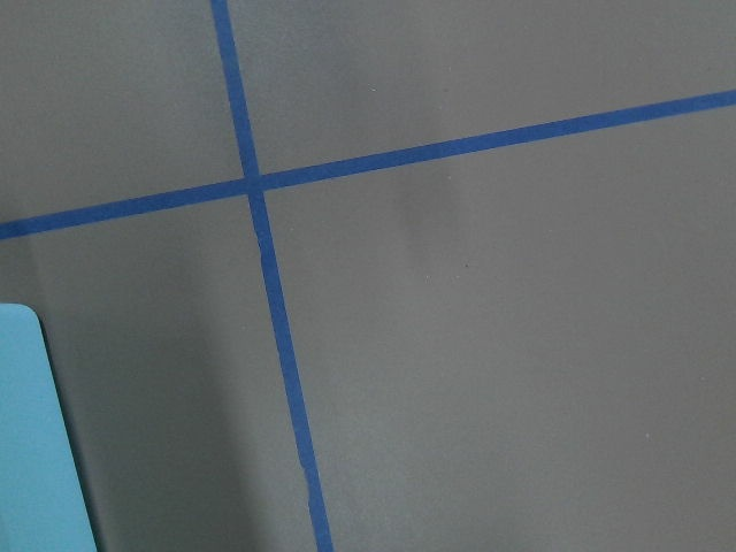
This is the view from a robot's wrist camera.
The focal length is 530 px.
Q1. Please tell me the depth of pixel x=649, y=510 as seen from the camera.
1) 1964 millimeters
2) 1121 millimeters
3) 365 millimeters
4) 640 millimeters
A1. 3

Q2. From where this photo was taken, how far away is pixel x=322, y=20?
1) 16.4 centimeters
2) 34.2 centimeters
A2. 2

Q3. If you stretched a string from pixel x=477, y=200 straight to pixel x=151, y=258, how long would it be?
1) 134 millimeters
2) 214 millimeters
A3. 2

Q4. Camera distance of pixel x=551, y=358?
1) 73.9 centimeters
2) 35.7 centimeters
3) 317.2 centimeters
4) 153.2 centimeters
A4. 2

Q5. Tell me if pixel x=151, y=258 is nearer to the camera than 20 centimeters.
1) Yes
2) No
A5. 2

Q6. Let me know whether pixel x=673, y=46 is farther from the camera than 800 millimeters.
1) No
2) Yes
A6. 1

